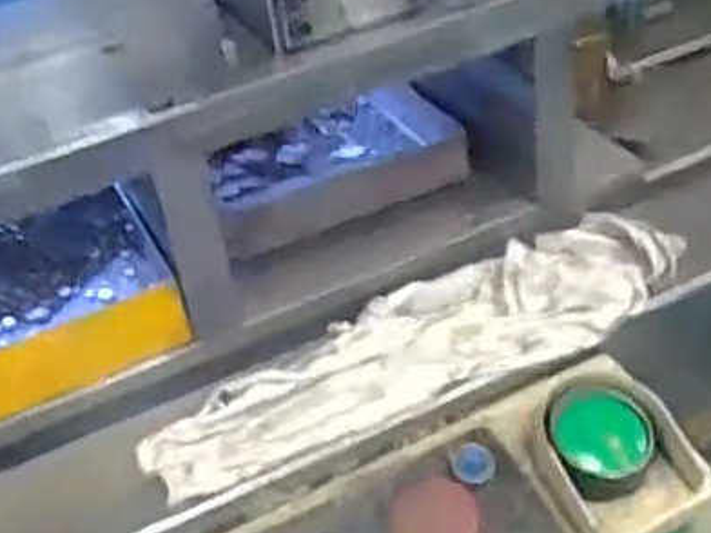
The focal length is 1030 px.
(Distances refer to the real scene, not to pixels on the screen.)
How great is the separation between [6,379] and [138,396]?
0.10 metres

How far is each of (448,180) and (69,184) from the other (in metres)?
0.37

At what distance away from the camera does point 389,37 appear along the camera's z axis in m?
0.79

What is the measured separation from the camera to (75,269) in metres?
0.91

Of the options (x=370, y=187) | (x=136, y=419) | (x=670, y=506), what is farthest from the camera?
(x=370, y=187)

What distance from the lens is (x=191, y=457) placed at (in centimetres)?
73.4

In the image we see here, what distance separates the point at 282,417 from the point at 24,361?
0.20 m

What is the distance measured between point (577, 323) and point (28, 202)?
41.5cm

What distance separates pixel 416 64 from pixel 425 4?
5.5 centimetres

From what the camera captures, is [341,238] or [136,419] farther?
[341,238]

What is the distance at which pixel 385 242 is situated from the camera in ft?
2.96

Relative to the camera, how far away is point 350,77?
2.630 ft

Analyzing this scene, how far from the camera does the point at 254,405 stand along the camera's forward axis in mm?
767

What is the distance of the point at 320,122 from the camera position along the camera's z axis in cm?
103.8

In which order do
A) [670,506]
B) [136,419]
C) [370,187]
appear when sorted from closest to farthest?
[670,506] < [136,419] < [370,187]

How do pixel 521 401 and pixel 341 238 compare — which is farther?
pixel 341 238

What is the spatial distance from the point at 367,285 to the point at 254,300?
0.307ft

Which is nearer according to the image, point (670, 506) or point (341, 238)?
point (670, 506)

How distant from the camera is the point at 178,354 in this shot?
80.5 centimetres

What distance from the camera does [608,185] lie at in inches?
39.04

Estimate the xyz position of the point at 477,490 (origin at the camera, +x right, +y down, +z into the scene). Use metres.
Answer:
(0.086, 0.157, 0.734)

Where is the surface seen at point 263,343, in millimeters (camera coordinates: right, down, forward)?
(-74, 62, 831)

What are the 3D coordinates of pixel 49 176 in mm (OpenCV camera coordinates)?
(-204, -60, 681)
